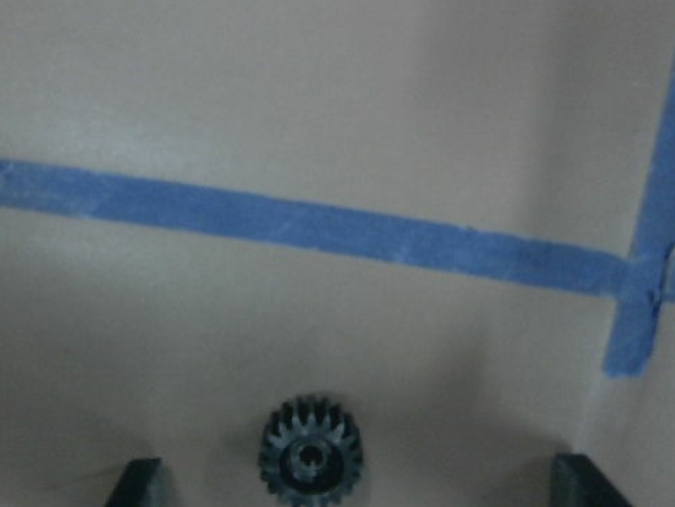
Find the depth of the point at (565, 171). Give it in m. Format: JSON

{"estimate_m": 0.136}

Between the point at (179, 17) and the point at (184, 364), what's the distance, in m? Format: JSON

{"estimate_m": 0.073}

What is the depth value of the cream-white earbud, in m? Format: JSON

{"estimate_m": null}

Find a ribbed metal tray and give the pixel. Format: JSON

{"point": null}

